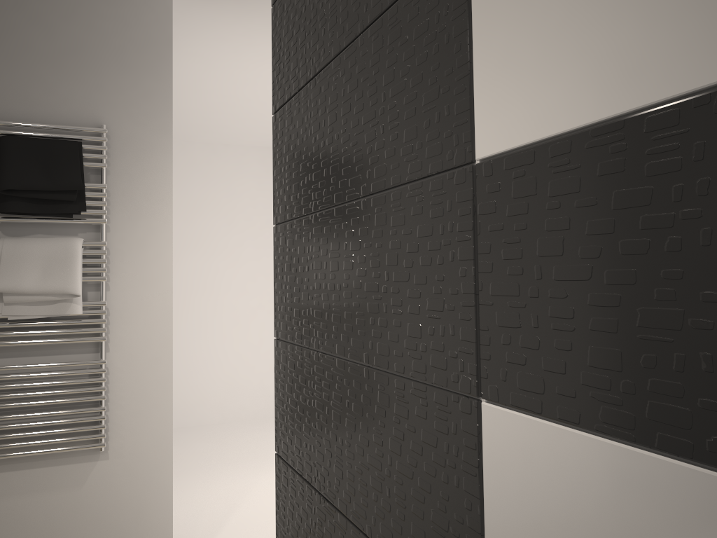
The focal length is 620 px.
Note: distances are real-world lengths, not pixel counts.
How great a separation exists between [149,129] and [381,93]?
6.08 ft

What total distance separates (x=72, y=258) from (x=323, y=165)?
1.53 metres

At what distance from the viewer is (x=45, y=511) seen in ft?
7.73

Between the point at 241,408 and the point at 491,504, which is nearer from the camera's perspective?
the point at 491,504

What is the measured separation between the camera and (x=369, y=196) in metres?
1.03

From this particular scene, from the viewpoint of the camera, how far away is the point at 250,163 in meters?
5.80

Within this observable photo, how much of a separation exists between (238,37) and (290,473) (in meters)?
2.46

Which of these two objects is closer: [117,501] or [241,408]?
[117,501]

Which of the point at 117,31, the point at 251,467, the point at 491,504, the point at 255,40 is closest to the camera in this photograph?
the point at 491,504

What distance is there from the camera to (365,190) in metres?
1.04

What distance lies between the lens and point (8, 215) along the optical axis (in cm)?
236

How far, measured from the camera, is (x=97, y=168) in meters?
2.49

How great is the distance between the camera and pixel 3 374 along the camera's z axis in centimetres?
233

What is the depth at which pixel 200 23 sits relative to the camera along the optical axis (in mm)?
3036

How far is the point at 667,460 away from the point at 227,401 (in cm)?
545

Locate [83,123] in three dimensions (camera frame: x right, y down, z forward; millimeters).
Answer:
(-1098, -499, 2478)

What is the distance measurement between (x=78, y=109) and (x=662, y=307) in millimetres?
2474

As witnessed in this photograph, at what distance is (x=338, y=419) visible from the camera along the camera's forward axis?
1.14m

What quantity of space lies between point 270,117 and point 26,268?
9.16 ft

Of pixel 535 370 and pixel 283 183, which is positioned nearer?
pixel 535 370

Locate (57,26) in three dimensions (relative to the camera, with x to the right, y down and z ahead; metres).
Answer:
(-1.19, -0.88, 2.46)

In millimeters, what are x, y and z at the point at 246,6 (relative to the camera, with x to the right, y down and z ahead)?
(-518, -1114, 2858)

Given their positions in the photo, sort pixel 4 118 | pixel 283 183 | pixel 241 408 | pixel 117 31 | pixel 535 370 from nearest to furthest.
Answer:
pixel 535 370 < pixel 283 183 < pixel 4 118 < pixel 117 31 < pixel 241 408
